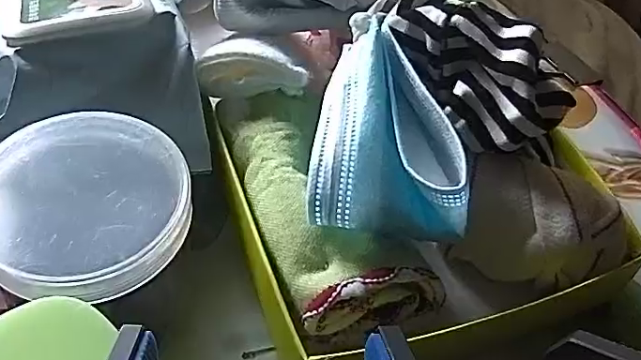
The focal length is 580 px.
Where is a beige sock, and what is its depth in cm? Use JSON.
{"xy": [541, 224], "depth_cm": 18.9}
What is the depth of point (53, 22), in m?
0.212
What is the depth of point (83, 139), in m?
0.181
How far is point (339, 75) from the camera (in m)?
0.202
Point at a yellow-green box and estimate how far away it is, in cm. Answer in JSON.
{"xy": [451, 338], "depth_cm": 17.3}
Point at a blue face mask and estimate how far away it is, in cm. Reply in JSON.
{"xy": [382, 149], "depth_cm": 18.2}
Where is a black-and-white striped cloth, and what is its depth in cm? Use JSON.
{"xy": [495, 74], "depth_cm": 18.8}
